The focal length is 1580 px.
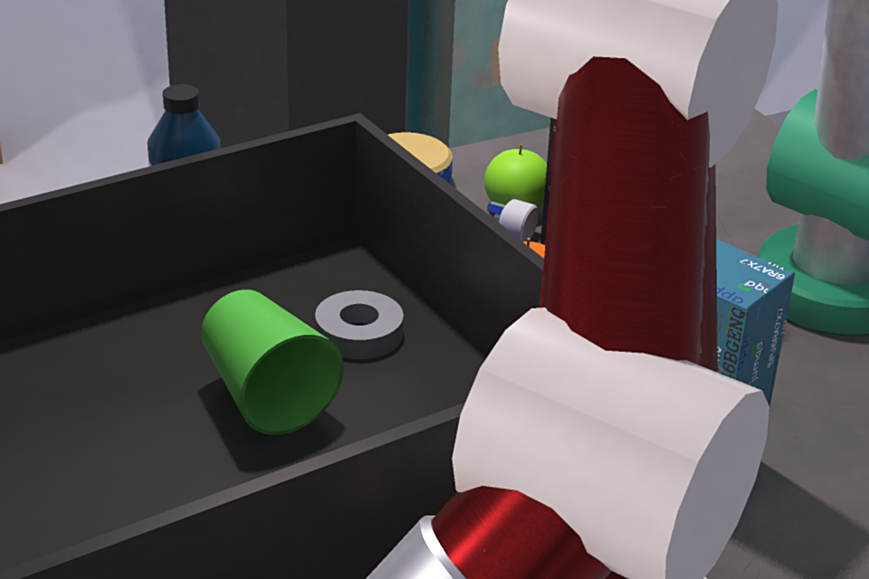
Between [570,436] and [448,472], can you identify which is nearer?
[570,436]

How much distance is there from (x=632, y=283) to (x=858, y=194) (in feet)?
2.26

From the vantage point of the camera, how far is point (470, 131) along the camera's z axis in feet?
9.16

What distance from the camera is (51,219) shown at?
1.23 metres

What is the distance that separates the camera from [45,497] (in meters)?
1.11

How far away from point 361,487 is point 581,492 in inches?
16.69

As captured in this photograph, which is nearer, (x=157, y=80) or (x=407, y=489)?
(x=407, y=489)

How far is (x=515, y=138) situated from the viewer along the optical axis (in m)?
1.59

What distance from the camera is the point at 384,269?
137.2 cm

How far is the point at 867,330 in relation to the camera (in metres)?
1.31

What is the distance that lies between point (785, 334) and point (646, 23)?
70.5cm

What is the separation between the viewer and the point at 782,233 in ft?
4.54

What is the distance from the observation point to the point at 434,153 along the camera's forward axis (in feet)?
4.87

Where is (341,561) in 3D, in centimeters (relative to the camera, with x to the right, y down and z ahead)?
(-6.0, 17.5, 101.6)

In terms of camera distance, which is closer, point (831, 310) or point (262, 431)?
point (262, 431)

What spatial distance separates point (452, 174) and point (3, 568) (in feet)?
2.10

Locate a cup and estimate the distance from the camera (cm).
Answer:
(282, 374), 121.3 cm

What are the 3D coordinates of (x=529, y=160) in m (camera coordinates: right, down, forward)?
(0.086, -0.118, 1.436)
